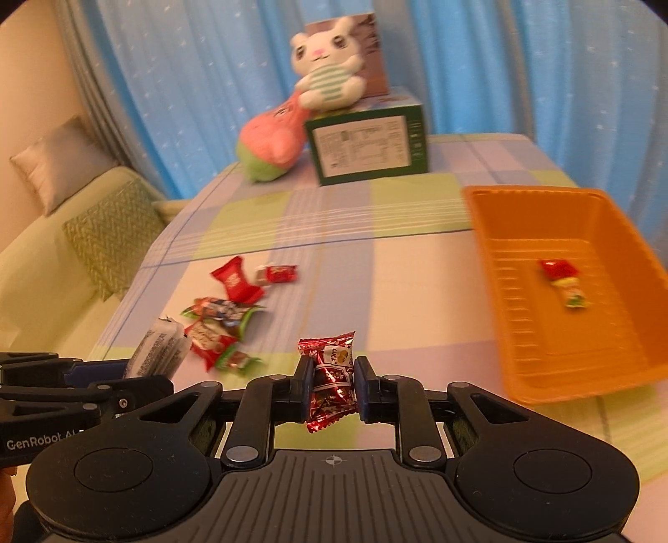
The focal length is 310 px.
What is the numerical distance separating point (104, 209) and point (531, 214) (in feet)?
4.43

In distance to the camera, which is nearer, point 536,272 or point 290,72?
point 536,272

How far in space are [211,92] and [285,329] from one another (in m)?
0.98

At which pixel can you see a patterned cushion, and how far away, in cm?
(112,238), 100.0 cm

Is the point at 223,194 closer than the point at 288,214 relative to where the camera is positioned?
No

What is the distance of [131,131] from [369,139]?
125.3 centimetres

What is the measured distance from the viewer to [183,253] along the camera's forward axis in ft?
1.64

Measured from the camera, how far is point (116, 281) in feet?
3.40

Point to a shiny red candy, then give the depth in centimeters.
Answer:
[331, 378], 13.2 centimeters

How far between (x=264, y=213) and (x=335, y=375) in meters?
0.44

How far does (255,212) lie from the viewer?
53.5 cm

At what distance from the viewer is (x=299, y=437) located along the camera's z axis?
0.795ft

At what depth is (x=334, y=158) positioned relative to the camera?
512 millimetres

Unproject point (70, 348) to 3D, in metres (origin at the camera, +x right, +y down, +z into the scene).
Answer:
(-1.051, 0.236, 0.920)

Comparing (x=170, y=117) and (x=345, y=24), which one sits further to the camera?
(x=170, y=117)

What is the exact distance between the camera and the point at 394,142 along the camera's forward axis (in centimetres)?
47.9

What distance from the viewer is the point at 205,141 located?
42.58 inches

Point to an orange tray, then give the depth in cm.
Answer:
(493, 233), 35.0 cm

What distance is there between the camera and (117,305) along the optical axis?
104.4cm

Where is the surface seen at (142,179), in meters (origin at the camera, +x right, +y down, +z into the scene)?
(-0.888, -0.517, 1.216)
